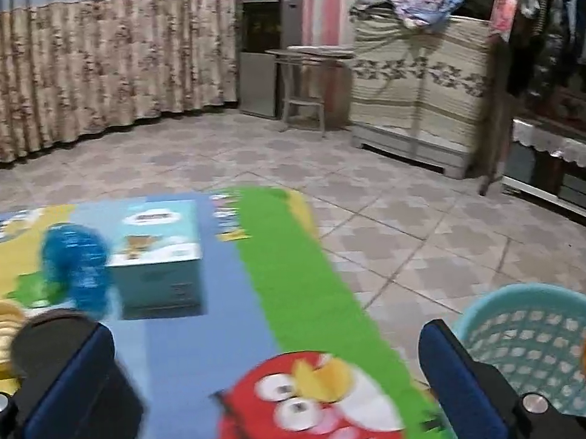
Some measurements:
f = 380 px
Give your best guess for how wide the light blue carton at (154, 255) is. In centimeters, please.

7.4

